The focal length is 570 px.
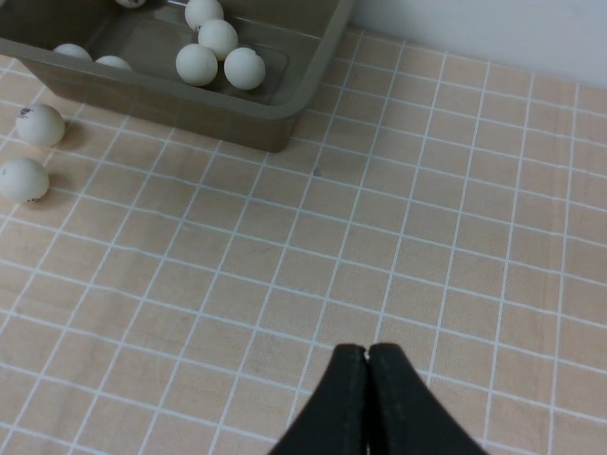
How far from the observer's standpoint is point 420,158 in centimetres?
55.0

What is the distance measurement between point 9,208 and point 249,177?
0.210 meters

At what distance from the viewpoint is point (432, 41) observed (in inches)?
24.71

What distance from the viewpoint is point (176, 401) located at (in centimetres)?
43.7

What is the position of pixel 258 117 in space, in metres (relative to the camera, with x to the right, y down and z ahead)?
(-0.035, -0.087, 0.463)

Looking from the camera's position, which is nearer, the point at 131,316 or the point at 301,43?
the point at 131,316

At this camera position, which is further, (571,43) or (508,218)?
(571,43)

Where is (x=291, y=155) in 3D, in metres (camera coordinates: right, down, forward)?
(-0.012, -0.070, 0.554)

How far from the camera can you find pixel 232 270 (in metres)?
0.492

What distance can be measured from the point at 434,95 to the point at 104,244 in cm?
35.2

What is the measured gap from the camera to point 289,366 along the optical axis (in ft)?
1.470

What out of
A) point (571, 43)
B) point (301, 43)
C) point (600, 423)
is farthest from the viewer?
point (301, 43)

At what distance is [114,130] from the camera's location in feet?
1.879

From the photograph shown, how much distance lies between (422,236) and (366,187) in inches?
2.82

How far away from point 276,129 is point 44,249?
0.725 feet

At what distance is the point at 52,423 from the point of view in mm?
432

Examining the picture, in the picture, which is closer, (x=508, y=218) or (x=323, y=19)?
(x=508, y=218)

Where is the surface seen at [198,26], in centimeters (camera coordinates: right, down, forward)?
(-10.9, -21.1, 61.8)

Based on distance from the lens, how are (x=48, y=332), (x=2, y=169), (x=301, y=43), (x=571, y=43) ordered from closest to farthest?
(x=48, y=332) < (x=2, y=169) < (x=571, y=43) < (x=301, y=43)

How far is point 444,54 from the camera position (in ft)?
2.042

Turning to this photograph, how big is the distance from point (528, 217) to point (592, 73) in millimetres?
197

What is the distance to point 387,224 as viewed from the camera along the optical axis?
51.2 centimetres

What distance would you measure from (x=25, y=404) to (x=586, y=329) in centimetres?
44.0
